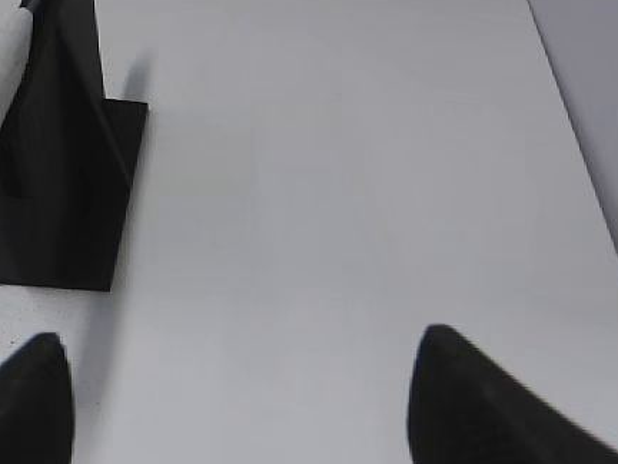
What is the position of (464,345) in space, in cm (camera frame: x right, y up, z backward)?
(2.4, -1.8, -11.1)

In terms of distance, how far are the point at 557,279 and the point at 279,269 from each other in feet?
0.557

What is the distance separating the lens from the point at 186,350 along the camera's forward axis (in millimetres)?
374

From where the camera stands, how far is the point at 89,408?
13.57 inches

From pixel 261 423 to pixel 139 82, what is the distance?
0.273 m

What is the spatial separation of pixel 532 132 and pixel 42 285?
358mm

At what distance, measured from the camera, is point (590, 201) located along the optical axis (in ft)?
1.610

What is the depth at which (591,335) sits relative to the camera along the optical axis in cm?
41.9

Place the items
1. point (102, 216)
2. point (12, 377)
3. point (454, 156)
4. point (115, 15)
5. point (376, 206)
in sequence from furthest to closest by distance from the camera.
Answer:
point (115, 15) → point (454, 156) → point (376, 206) → point (102, 216) → point (12, 377)

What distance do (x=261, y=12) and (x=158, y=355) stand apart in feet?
1.069

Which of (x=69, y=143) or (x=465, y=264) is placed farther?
(x=465, y=264)

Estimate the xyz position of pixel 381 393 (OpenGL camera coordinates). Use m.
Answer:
(0.038, -0.085, -0.376)

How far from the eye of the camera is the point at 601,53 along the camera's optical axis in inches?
20.75

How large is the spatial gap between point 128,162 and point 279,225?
0.108 meters

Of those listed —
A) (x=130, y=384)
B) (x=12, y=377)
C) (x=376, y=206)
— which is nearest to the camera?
(x=12, y=377)

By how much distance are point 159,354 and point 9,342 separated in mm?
79

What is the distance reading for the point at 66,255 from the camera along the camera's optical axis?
0.393 m

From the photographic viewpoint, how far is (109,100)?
0.480 m

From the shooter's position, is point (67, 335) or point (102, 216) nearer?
point (67, 335)

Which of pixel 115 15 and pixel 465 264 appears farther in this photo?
pixel 115 15

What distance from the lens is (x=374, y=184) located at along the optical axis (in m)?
0.473

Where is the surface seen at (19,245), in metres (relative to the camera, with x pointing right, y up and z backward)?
(-0.152, -0.007, -0.359)

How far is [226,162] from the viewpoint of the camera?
46.6 cm
